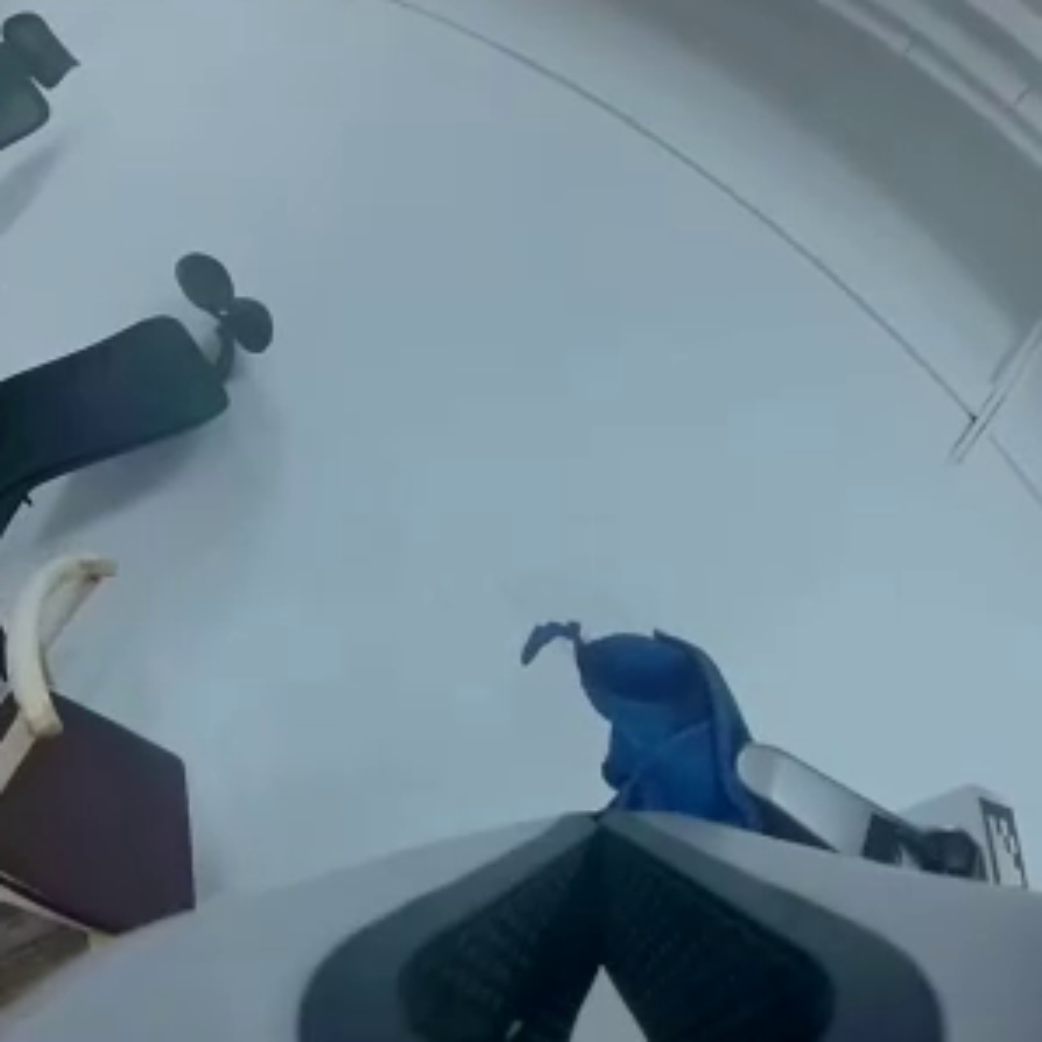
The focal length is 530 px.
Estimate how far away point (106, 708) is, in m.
0.915
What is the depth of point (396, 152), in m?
1.145
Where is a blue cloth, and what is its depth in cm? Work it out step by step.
Pixel: (662, 697)
Endpoints: (606, 755), (721, 682)
Apparent size = sqrt((721 - 606)^2 + (755 - 682)^2) = 136 px
Real size ≈ 5.2 cm
Depth = focal length * real size / apparent size = 530 * 5.2 / 136 = 20.3 cm
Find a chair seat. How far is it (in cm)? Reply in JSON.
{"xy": [113, 809], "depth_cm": 59.5}
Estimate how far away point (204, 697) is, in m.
0.936
